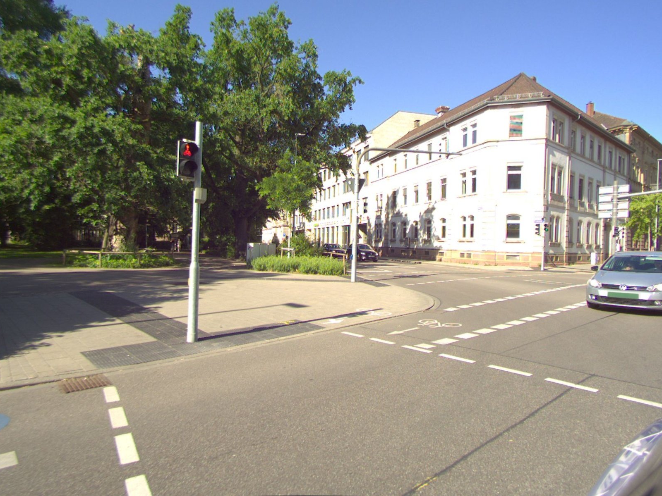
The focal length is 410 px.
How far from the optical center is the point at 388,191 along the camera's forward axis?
4954 cm

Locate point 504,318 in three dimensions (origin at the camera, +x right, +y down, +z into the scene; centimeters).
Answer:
(367, 145, 897)

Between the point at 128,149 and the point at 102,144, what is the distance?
5.65ft

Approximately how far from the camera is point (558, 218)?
108 feet

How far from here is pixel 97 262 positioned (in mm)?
19545

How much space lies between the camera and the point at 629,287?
10083 millimetres

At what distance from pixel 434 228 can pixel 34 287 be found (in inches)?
1365

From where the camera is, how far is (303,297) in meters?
11.1

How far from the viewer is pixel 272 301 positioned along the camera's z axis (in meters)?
10.2

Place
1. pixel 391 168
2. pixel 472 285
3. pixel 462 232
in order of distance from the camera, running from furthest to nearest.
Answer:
1. pixel 391 168
2. pixel 462 232
3. pixel 472 285

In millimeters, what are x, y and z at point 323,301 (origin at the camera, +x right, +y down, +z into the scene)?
(-195, 1338, 10609)

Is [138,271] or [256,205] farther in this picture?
[256,205]

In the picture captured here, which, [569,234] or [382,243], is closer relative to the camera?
[569,234]

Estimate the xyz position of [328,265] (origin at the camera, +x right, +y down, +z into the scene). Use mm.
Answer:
(-139, 767, 19074)

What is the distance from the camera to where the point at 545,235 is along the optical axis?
31.2 metres

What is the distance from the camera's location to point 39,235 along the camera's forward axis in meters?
41.0

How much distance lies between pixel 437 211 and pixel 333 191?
111ft

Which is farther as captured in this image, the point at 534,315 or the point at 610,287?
the point at 610,287

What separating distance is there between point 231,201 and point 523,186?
895 inches

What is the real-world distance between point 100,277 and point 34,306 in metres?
5.91

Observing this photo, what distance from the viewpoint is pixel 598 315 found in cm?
955

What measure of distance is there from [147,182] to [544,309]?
602 inches

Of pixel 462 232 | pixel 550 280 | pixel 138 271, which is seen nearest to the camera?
pixel 138 271
